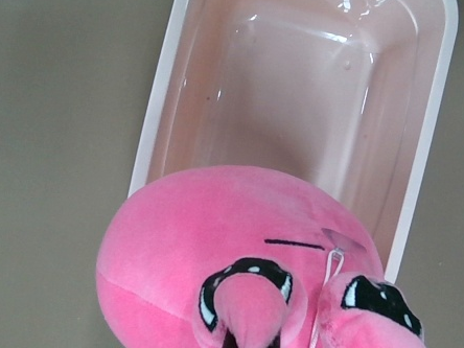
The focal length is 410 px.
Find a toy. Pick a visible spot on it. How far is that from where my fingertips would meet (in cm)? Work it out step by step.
Where the fingertips would meet: at (253, 346), depth ≈ 16.4 cm
Toy: at (174, 259), depth ≈ 19.9 cm
Forward = object depth - fingertip depth = 19.9 - 16.4 = 3.5 cm
Right of the fingertips ≈ -4.2 cm
Down from the fingertips ≈ -3.0 cm
Distance = √(forward² + right² + down²) = √(3.5² + (-4.2)² + (-3.0)²) = 6.2 cm
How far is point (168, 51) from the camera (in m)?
0.33
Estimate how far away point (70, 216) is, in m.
0.46
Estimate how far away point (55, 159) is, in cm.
45.3
